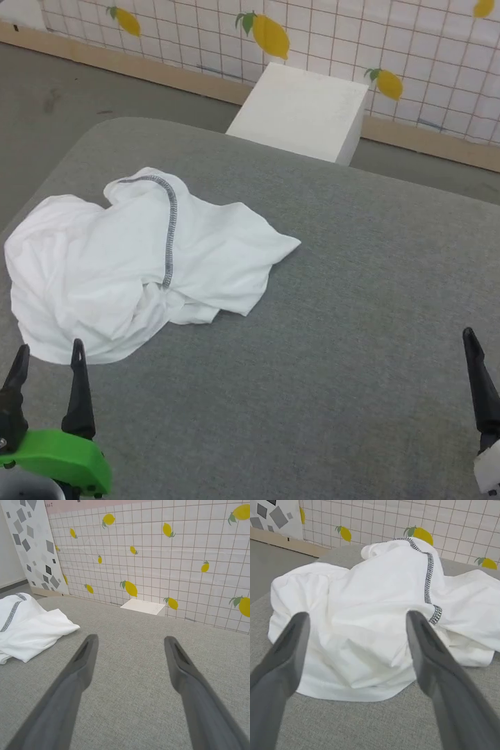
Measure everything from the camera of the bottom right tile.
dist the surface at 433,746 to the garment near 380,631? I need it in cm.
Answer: 10.3 centimeters
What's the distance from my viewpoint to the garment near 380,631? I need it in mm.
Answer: 246 millimeters
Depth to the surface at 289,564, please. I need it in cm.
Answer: 117.5 centimeters
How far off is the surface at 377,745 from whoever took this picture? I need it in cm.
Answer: 20.7 centimeters
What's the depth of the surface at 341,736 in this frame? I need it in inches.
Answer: 8.3 inches
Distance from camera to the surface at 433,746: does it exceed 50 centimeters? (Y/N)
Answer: N
